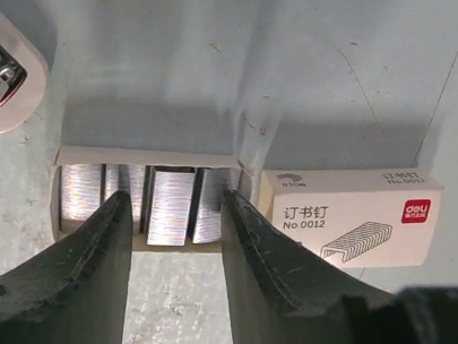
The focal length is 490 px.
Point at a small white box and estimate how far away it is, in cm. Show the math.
Location: (357, 214)
Edge pixels: (350, 171), (351, 267)
Apparent size = sqrt((351 - 350)**2 + (267 - 171)**2) = 96 px
Physical size ~ 3.1 cm
Depth = focal length * physical size / apparent size = 490 * 3.1 / 96 = 15.8 cm
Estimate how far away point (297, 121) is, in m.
0.152
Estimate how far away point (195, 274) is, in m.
0.175
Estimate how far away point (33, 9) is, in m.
0.131
